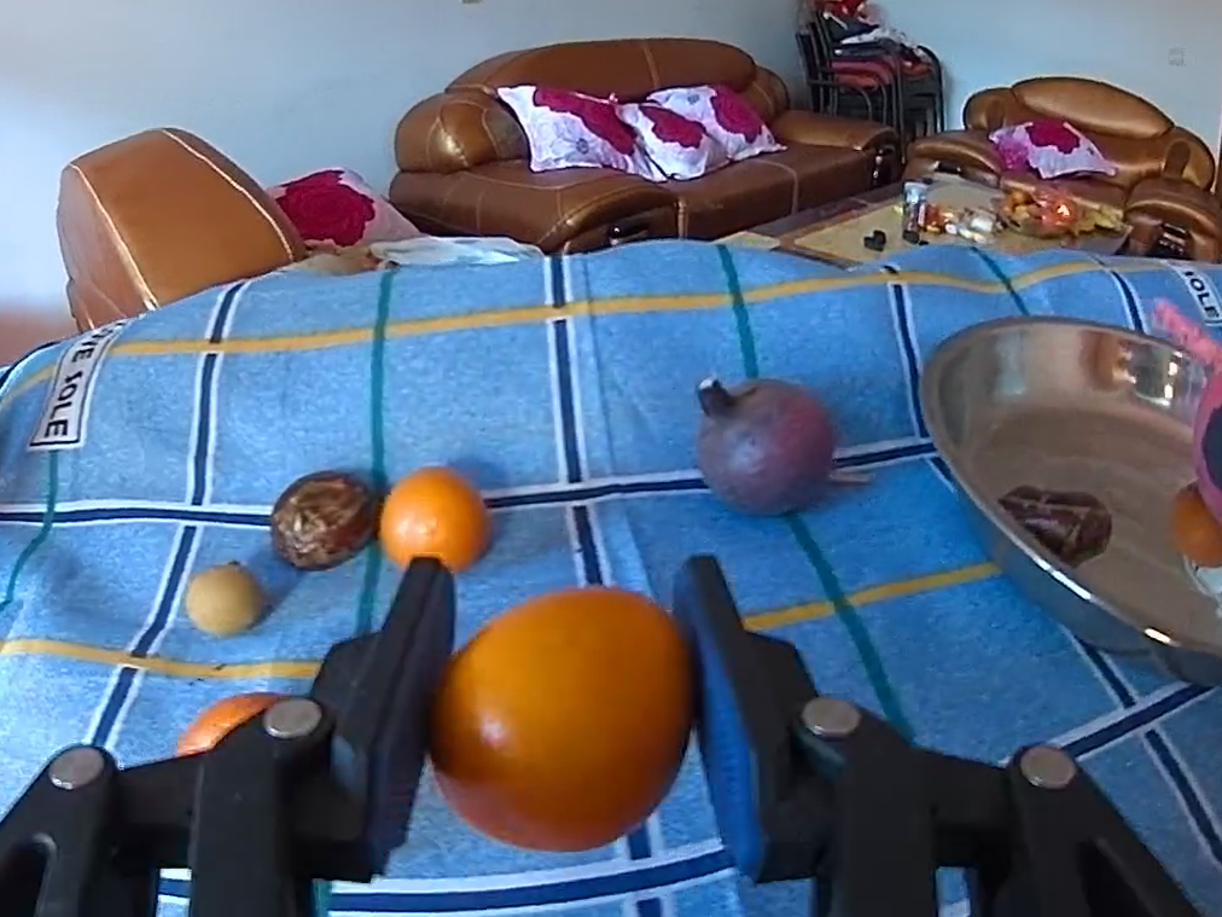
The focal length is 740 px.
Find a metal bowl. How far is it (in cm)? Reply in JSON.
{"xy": [1049, 402], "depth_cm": 29.7}
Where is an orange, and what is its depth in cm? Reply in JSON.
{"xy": [559, 725], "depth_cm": 8.4}
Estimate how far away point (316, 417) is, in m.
0.29
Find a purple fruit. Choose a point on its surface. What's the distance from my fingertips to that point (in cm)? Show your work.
Where the fingertips would meet: at (560, 585), depth ≈ 13.1 cm
Purple fruit: at (767, 441), depth ≈ 24.7 cm
Ahead = object depth − fingertip depth = 24.7 − 13.1 = 11.6 cm
Right of the fingertips ≈ 7.1 cm
Down from the fingertips ≈ -1.8 cm
Distance = √(ahead² + right² + down²) = √(11.6² + 7.1² + (-1.8)²) = 13.7 cm
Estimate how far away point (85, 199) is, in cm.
111.4
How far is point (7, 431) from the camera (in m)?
0.30
